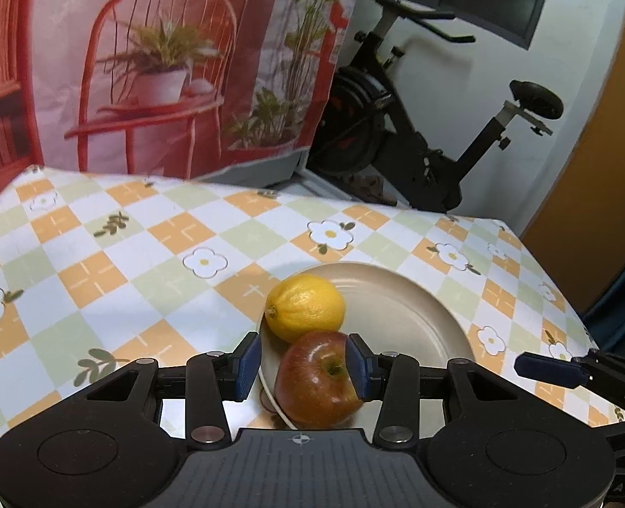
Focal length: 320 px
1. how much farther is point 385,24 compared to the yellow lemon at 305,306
77.3 centimeters
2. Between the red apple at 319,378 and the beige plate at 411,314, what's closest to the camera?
the red apple
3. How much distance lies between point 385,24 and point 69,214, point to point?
124.2 centimeters
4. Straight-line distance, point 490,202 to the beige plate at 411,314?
127.2 centimeters
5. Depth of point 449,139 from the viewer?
129.5 centimeters
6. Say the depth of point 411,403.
7.2 centimeters
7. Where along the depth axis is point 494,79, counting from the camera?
105.1 centimeters
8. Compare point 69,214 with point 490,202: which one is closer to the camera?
point 69,214
